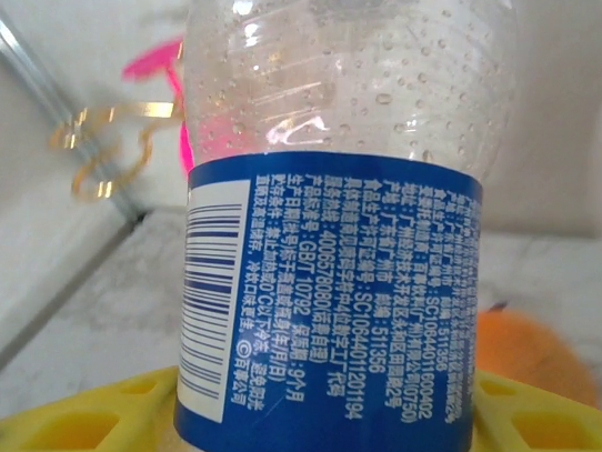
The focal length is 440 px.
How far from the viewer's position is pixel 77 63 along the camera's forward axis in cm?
64.5

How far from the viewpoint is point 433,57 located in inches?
2.99

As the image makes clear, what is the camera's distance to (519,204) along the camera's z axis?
0.480 m

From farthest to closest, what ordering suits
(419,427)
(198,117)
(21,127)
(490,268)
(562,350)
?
(21,127) > (490,268) > (562,350) > (198,117) > (419,427)

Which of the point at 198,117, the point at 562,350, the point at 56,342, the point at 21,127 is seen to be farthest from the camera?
the point at 21,127

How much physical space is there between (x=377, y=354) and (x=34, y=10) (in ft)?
2.397

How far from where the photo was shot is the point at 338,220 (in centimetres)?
6.1

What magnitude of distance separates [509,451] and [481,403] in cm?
1.3

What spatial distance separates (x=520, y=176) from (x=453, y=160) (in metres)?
0.431

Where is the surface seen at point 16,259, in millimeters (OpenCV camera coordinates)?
(-461, 54, 715)

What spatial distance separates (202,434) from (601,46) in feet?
1.352

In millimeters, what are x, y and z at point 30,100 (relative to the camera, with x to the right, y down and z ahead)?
(-438, -203, 712)

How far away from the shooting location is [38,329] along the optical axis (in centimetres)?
68.8

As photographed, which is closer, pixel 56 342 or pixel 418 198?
pixel 418 198

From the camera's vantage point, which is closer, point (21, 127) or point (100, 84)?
point (100, 84)

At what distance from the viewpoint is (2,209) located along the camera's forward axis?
692 mm

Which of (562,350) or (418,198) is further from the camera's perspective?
(562,350)

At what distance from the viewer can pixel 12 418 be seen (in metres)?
0.070

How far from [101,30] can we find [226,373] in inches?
24.69

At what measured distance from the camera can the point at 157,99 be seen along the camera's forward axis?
2.025ft

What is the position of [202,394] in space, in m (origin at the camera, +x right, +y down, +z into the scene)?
(-0.015, 0.025, 0.066)

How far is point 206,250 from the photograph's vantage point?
0.229 feet

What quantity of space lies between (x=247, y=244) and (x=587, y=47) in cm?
39.6
